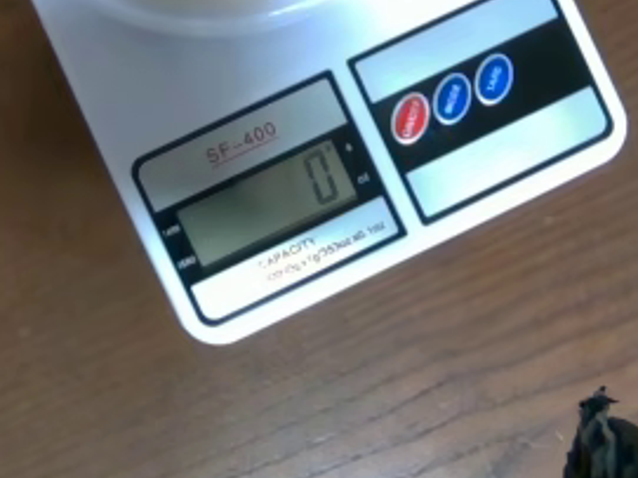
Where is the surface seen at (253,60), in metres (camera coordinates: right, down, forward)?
(-0.020, -0.054, 0.229)

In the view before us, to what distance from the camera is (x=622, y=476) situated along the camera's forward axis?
0.096m

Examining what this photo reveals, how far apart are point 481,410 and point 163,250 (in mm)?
111

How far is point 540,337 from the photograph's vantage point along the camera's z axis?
0.253 meters

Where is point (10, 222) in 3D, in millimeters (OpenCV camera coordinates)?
(-101, -5, 241)

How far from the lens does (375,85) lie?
0.766 ft

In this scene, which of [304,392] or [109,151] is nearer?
[109,151]

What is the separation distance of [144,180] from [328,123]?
58mm

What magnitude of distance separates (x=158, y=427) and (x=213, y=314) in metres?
0.043

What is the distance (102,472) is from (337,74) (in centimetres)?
14.3

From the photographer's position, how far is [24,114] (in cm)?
24.3

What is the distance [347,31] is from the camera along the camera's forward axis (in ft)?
0.763

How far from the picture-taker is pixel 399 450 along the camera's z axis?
24.7 cm

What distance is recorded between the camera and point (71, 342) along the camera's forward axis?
240 millimetres

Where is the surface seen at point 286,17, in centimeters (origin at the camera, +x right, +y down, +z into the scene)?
(-1.0, -6.7, 23.0)

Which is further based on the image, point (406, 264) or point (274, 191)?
point (406, 264)

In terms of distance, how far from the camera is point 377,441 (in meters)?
0.246

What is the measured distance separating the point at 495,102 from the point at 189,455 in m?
0.145

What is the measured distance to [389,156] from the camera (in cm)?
23.5

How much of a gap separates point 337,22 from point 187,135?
0.058 metres
